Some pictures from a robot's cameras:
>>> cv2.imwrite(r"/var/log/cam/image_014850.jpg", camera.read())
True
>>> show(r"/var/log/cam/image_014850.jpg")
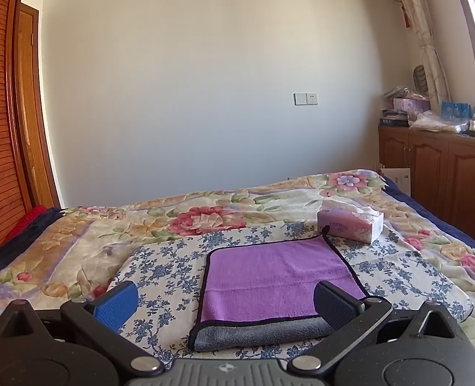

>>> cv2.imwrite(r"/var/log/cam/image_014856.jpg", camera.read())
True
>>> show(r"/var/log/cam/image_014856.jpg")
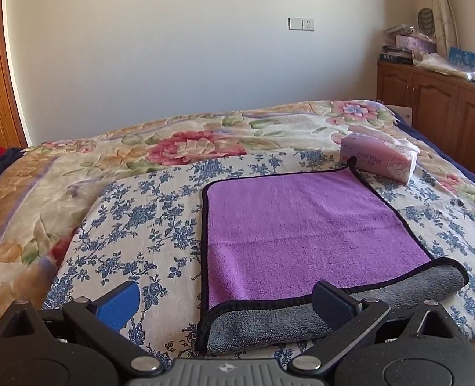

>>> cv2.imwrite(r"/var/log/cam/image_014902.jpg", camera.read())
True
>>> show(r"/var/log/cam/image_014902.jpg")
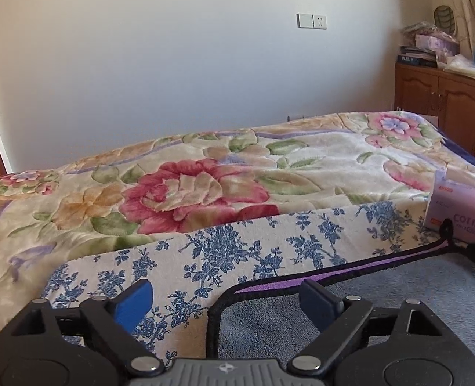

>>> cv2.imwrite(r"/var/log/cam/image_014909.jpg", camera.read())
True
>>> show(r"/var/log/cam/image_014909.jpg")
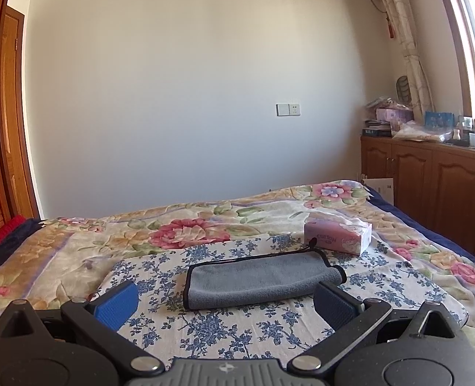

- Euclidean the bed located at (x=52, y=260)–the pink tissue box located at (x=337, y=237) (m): 0.80
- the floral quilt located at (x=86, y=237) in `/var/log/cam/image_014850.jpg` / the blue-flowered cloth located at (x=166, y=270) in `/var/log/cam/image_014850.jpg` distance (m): 0.42
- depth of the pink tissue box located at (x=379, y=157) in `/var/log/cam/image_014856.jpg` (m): 0.49
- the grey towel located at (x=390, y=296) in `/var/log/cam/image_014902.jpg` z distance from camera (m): 0.21
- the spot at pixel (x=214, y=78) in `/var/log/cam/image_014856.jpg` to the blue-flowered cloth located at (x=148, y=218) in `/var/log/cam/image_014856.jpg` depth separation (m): 1.21
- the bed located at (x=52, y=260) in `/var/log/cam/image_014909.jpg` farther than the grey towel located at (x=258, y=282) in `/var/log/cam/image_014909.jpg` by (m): 0.16
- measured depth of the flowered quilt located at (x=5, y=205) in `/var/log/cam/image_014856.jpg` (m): 0.48
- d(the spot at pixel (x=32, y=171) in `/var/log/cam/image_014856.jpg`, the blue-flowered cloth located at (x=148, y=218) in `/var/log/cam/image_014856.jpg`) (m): 0.51
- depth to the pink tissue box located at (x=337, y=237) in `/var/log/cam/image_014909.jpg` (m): 0.62
